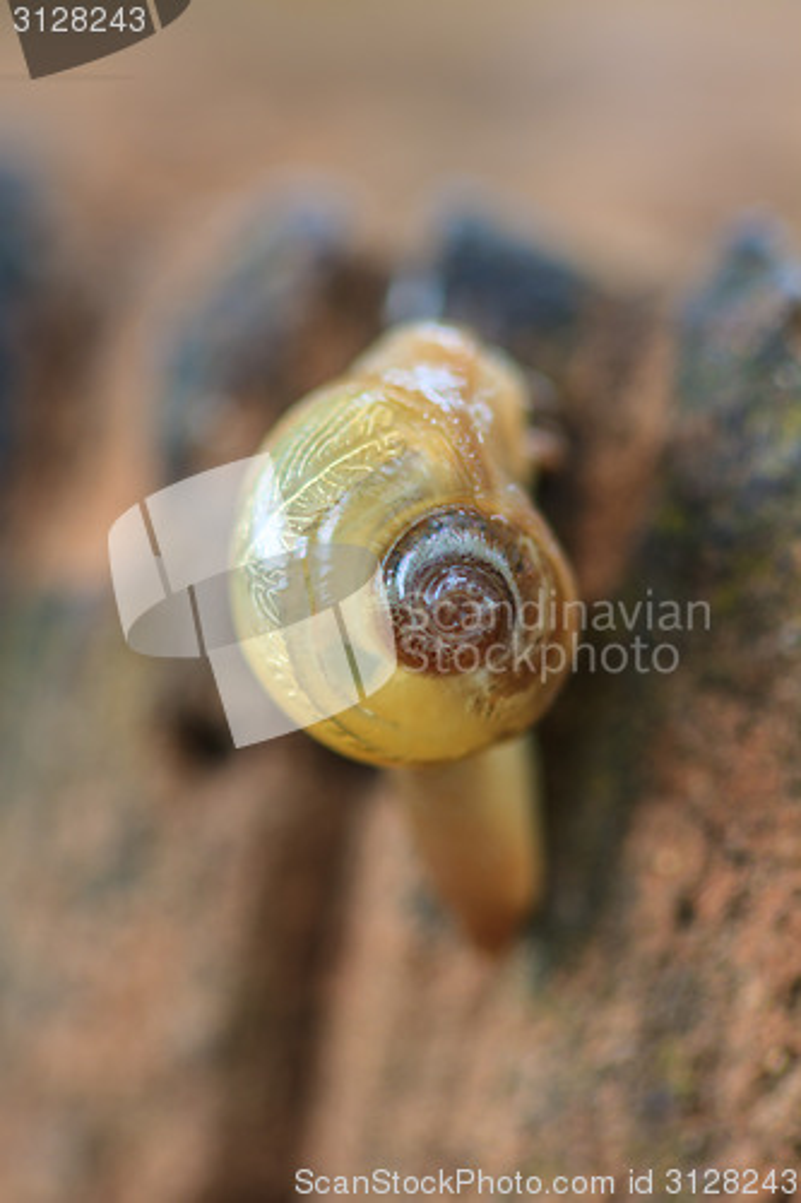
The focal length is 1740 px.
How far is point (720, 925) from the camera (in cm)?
5.5
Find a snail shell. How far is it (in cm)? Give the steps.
Pixel: (426, 547)
Opposite edges: (398, 330), (431, 759)
Size in the image = sqrt((431 - 398)^2 + (759 - 330)^2) = 430 px
True size: about 1.3 cm
Distance from the camera = focal length * true size / size in the image = 1740 * 1.3 / 430 = 5.3 cm
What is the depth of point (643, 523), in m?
0.062
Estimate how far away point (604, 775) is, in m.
0.061
